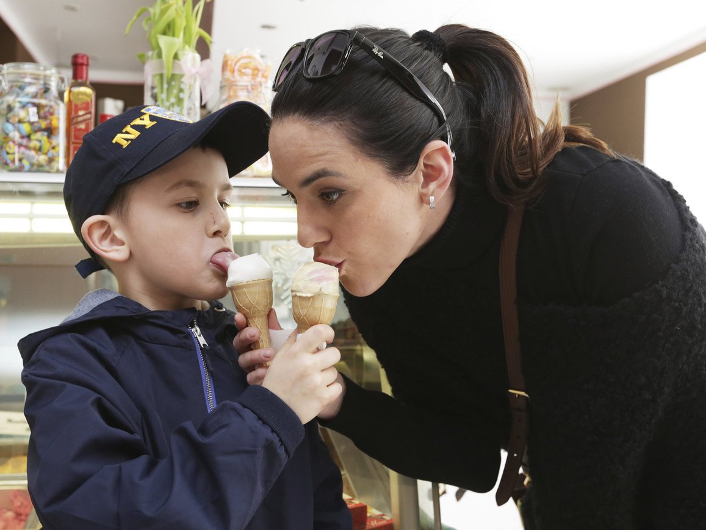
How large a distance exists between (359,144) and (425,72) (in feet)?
0.88

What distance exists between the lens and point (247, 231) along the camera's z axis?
2154mm

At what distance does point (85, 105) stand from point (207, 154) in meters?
1.11

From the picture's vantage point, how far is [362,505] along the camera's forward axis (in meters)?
2.06

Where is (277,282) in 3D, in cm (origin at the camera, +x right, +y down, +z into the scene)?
(-26, 6, 229)

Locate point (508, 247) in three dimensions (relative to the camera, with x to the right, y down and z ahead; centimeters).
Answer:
(37, -4, 156)

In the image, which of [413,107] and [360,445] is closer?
[413,107]

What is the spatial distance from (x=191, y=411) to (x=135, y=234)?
399mm

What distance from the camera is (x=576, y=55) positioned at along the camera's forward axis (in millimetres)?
8137

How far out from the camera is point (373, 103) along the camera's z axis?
1442 millimetres

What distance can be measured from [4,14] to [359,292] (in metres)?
6.67

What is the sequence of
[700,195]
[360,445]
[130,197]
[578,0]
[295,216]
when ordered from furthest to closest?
[700,195] → [578,0] → [295,216] → [360,445] → [130,197]

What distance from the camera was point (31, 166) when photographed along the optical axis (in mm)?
2149

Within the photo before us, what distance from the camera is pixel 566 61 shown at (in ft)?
27.5

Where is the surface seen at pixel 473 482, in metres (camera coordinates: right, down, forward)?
(0.34, 0.61, 1.83)

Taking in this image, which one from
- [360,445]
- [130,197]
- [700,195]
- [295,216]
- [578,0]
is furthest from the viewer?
[700,195]

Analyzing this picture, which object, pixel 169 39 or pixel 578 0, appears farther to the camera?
pixel 578 0

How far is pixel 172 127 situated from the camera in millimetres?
1476

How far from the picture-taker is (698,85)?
7725mm

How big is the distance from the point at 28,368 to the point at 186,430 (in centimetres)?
34

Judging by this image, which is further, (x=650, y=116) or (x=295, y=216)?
(x=650, y=116)

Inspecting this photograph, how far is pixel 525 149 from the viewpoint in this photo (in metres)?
1.58

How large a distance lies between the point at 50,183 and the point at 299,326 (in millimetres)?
1066
